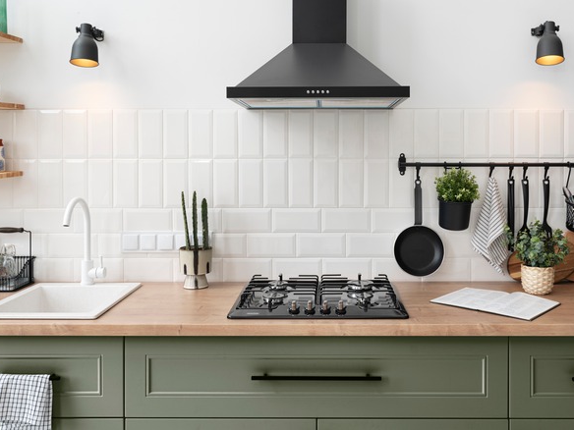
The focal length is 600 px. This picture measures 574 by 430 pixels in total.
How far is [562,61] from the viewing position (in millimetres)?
2506

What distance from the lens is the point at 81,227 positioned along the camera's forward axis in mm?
2748

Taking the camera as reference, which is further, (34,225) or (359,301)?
(34,225)

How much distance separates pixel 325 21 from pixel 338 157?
579 millimetres

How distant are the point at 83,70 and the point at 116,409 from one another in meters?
1.49

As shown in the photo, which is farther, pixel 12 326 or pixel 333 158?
pixel 333 158

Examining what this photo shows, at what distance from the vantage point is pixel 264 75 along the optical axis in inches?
88.9

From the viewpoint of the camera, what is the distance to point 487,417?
1.97 m

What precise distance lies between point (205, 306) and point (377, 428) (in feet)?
2.46

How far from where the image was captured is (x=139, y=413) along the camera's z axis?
2.04m

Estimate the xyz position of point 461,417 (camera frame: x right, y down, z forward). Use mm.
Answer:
(580, 675, 1978)

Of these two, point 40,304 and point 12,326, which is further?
point 40,304

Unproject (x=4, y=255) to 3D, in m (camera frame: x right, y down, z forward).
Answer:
(-1.20, 0.17, 2.66)

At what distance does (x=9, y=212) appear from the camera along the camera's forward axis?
2.76m

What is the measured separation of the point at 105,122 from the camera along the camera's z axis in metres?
2.72

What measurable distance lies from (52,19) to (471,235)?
2.08 metres

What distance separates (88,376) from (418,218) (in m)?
1.45

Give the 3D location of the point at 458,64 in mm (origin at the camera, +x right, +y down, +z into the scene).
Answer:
(753, -663, 2614)

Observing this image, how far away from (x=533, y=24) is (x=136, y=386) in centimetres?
218

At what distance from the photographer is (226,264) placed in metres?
2.71

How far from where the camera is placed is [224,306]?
2.24 meters
